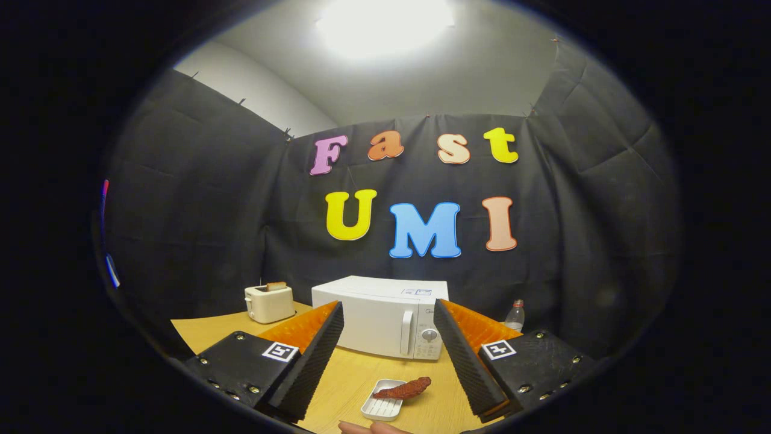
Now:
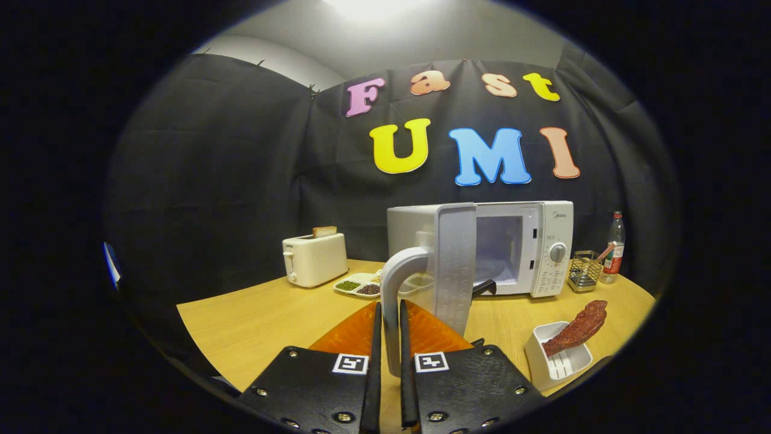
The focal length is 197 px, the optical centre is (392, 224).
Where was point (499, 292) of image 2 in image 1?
[386, 354]
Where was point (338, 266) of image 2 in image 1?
[286, 311]
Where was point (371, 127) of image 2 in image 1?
[328, 190]
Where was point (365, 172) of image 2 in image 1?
[318, 234]
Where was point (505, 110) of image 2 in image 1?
[452, 179]
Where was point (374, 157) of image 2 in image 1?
[327, 221]
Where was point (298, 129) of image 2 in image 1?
[269, 180]
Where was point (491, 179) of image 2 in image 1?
[422, 253]
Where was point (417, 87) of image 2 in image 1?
[374, 151]
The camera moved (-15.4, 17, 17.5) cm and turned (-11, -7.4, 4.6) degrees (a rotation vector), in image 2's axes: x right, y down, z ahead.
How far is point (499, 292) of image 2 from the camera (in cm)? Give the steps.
Match in image 1: (386, 354)
Lens distortion: too large to triangulate
Depth by eye ≈ 37.3 cm
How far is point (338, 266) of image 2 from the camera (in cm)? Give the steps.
Match in image 1: (286, 311)
Lens distortion: too large to triangulate
Depth by eye ≈ 63.2 cm
